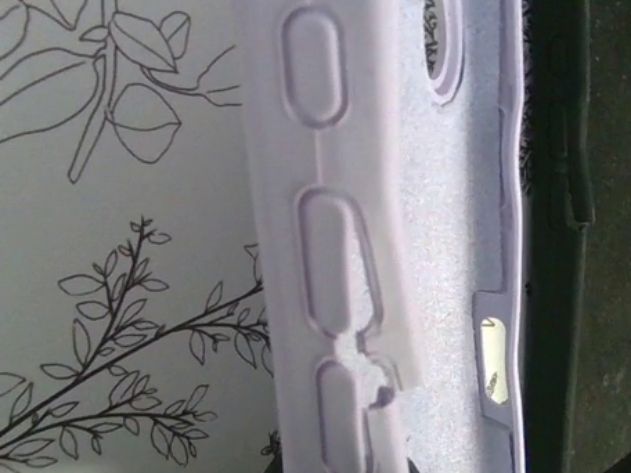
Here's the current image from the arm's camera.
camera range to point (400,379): 60 mm
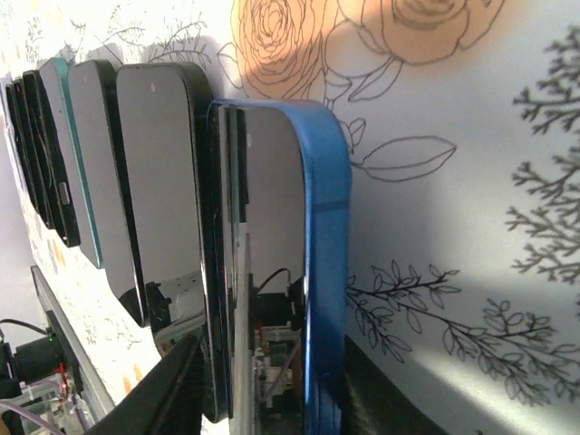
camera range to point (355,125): 85 mm
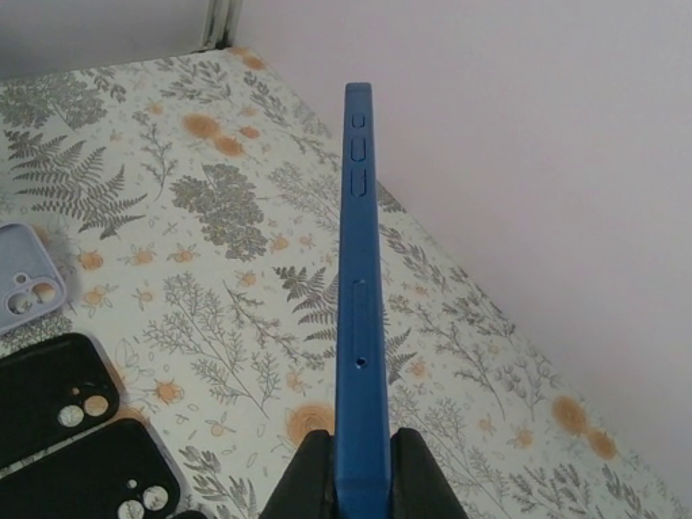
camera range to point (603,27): 455 mm
